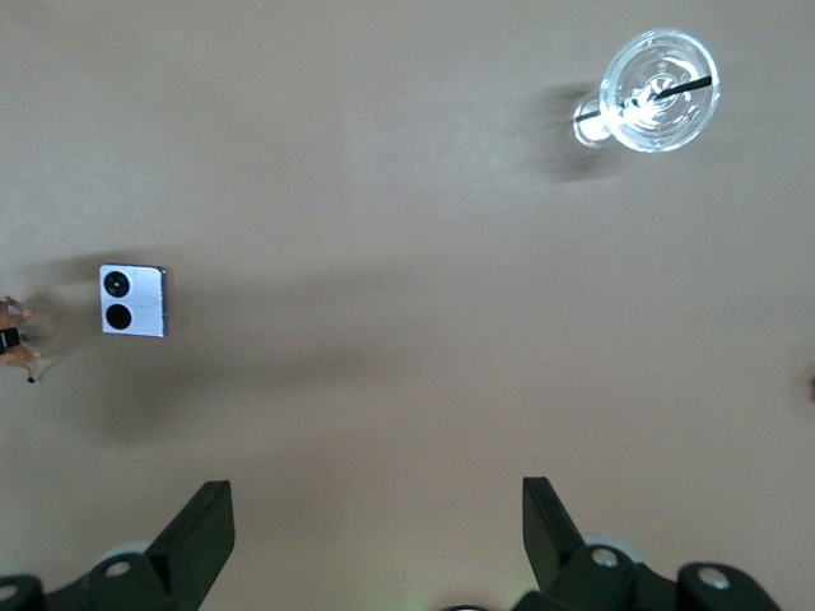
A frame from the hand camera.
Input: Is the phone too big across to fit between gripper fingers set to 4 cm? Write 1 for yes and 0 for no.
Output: 1
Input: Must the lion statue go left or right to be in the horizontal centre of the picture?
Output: Right
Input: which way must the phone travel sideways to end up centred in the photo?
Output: Right
